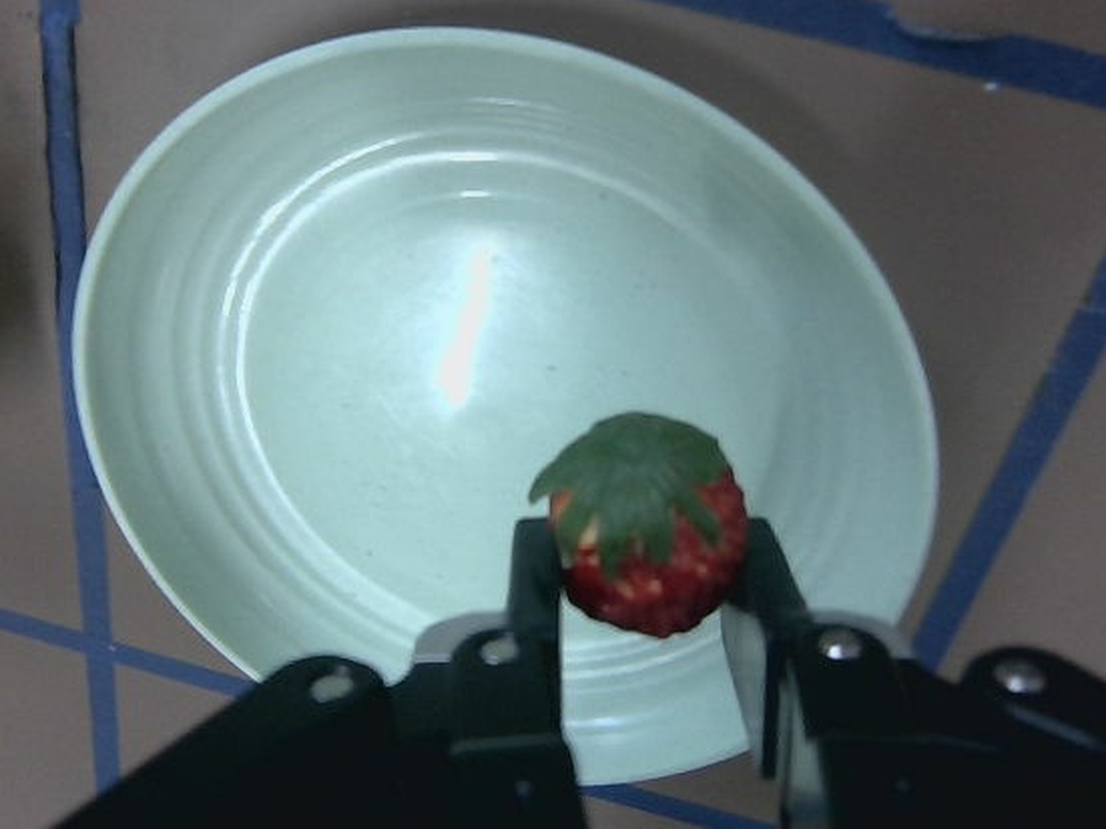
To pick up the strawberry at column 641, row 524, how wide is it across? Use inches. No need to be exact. Around 1 in, I'd say.
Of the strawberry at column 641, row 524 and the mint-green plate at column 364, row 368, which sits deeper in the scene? It would be the mint-green plate.
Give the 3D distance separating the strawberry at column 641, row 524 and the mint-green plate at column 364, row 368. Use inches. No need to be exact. Straight line: 5 in.
